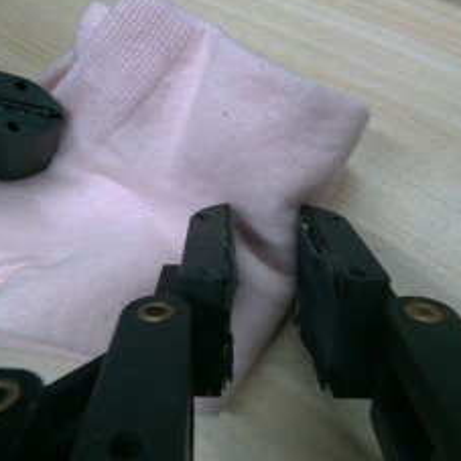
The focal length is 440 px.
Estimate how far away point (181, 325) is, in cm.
6.3
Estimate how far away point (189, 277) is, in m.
0.07
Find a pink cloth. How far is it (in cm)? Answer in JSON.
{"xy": [200, 130], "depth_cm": 9.3}
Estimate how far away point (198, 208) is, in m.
0.10
